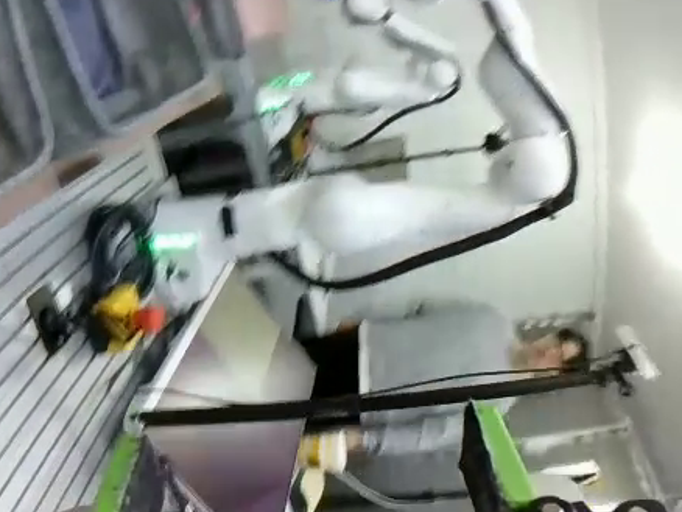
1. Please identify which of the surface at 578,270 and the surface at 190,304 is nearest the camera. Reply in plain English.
the surface at 190,304
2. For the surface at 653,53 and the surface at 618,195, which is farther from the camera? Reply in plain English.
The surface at 618,195 lies farther out.
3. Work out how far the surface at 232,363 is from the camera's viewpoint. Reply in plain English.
Somewhere near 3.5 feet.
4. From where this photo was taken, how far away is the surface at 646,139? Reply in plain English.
The surface at 646,139 sits about 8.9 feet away.
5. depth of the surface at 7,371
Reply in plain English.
Somewhere near 1.8 feet.
